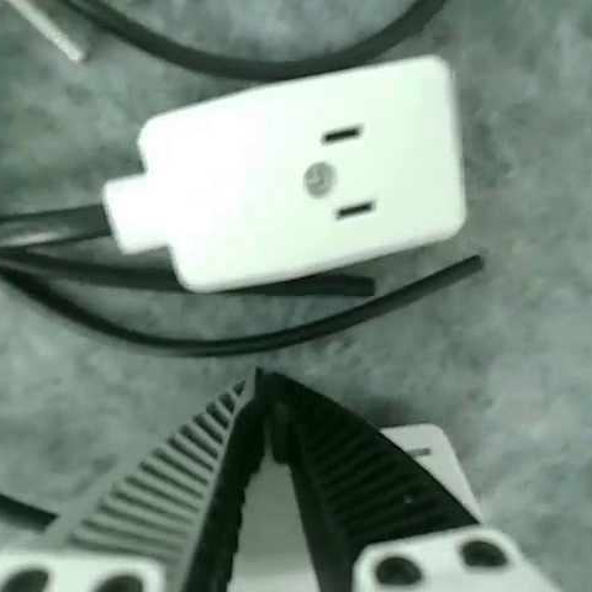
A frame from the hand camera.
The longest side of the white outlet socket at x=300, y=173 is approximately 5.7 cm.
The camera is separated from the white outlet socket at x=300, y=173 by 8.6 cm.
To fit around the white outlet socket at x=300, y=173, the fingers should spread 2.9 cm.
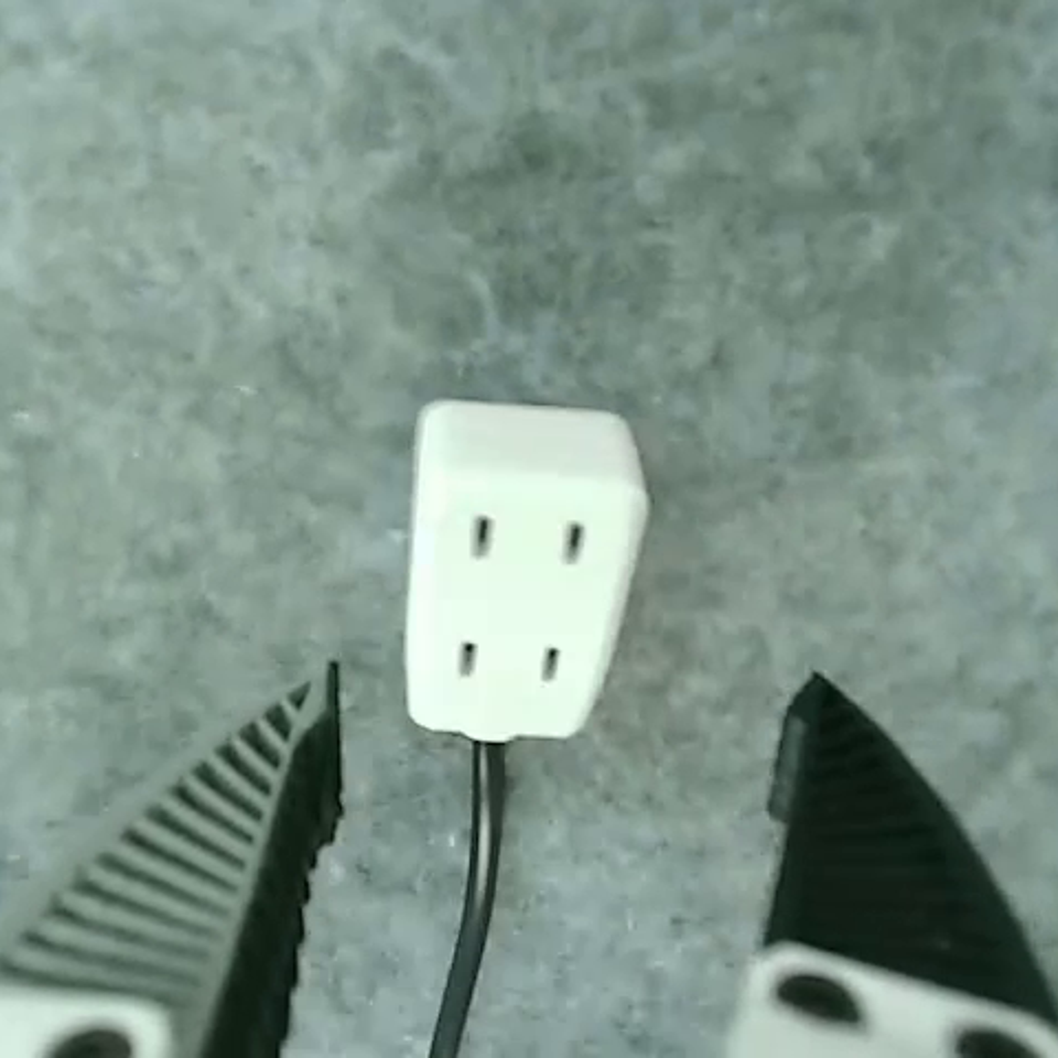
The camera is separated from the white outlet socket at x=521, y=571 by 13.4 cm.
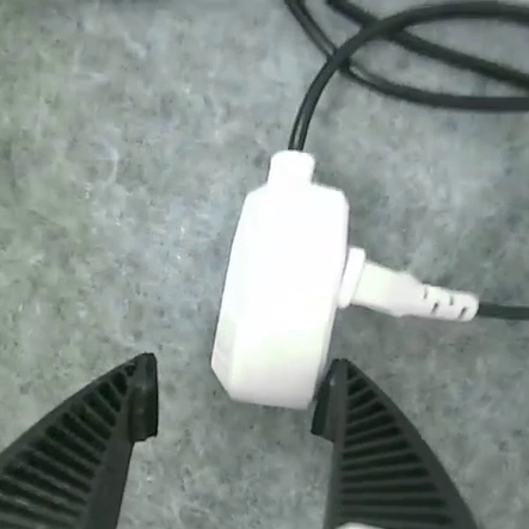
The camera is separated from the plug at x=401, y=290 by 12.8 cm.
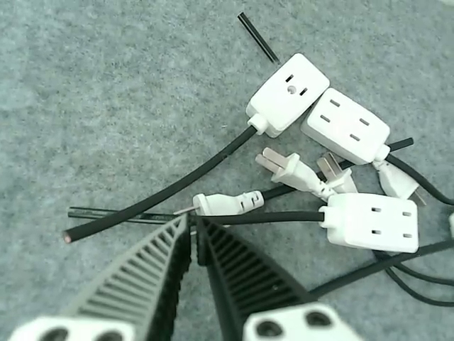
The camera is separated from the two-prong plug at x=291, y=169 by 18.0 cm.
